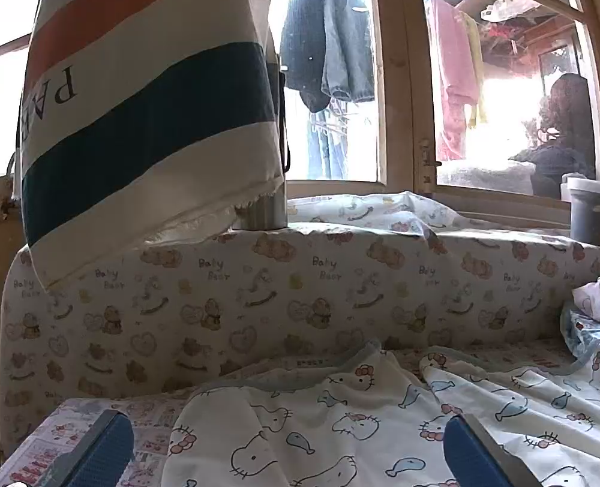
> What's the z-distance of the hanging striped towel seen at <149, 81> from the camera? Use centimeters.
Approximately 23.0 centimeters.
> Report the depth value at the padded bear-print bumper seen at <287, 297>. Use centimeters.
Approximately 40.9 centimeters.
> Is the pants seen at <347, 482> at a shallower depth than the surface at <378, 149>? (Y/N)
Y.
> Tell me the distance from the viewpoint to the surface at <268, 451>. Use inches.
Approximately 8.3 inches.
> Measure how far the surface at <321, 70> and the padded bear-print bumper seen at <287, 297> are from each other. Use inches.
Approximately 26.5 inches.
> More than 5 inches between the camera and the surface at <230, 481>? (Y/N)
Y.
